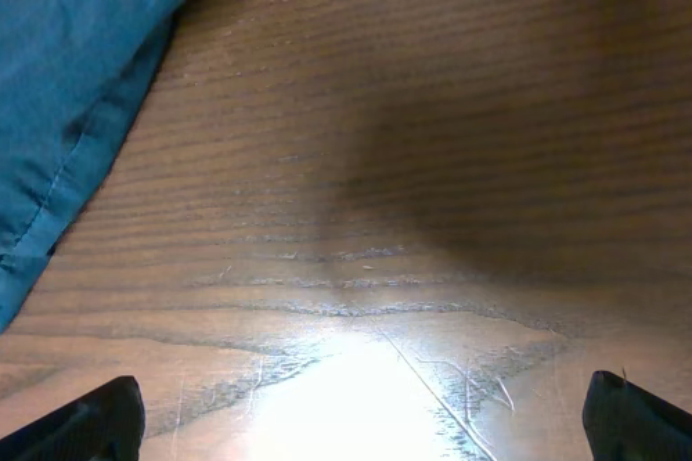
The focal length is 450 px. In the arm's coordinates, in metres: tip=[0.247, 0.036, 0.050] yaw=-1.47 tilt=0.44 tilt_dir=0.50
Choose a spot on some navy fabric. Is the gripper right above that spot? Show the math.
Navy fabric: at (39, 67)
Spot straight below the gripper: (392, 342)
Offset right in the image: about -0.139 m
Offset up in the image: about 0.103 m
Image right, in the arm's axes = (cos(yaw), sin(yaw)) = (cos(-1.47), sin(-1.47)) = (0.101, -0.995)
Image up, in the arm's axes = (-sin(yaw), cos(yaw)) = (0.995, 0.101)
Move = offset right * image right + offset up * image up = -0.139 * (0.101, -0.995) + 0.103 * (0.995, 0.101) = (0.088, 0.149) m
New position = tip + move = (0.247, 0.036) + (0.088, 0.149) = (0.335, 0.185) m
Length of the move = sqrt(0.088^2 + 0.149^2) = 0.173 m
Lined up (within 0.02 m)? 0.173 >= 0.02, so no
